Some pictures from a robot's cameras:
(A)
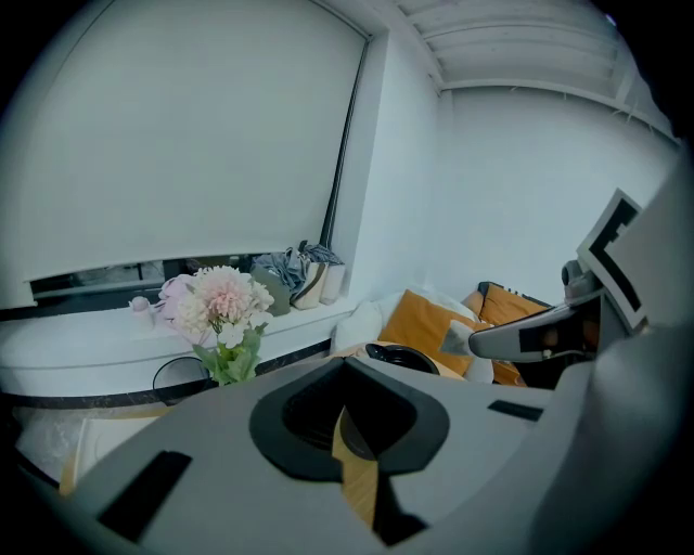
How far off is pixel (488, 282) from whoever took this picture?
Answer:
Pixel (488, 282) sits 1.138 metres from the camera.
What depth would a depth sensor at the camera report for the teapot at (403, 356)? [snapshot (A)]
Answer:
The teapot at (403, 356) lies at roughly 0.225 metres from the camera.
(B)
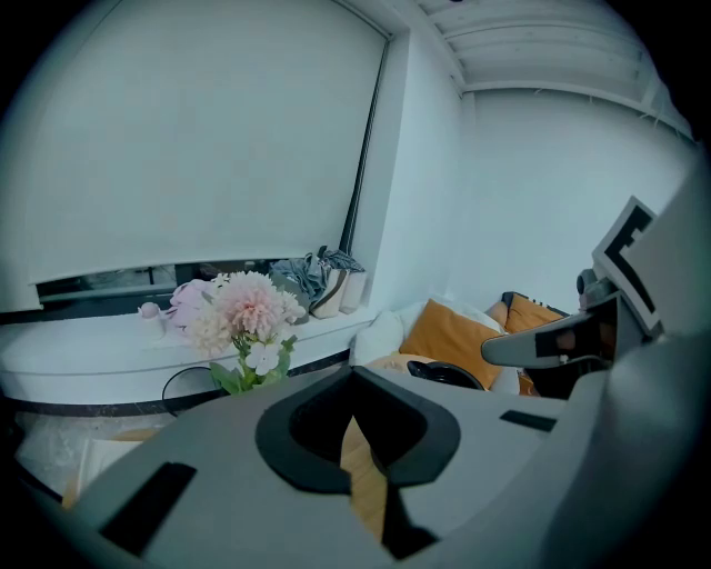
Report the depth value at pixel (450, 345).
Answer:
Pixel (450, 345) appears at a camera distance of 0.732 metres.
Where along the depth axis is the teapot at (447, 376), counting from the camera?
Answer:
In this image, the depth of the teapot at (447, 376) is roughly 0.197 metres.
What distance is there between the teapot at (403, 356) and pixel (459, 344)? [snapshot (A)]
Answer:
Measured point to point, the teapot at (403, 356) and pixel (459, 344) are 0.095 metres apart.
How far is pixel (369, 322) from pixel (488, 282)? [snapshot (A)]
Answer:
The 3D distance between pixel (369, 322) and pixel (488, 282) comes to 1.108 metres.
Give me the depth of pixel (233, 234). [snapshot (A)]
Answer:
The range from the camera to pixel (233, 234) is 0.690 metres.
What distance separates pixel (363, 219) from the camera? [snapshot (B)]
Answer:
In camera coordinates, pixel (363, 219) has a depth of 0.970 metres.
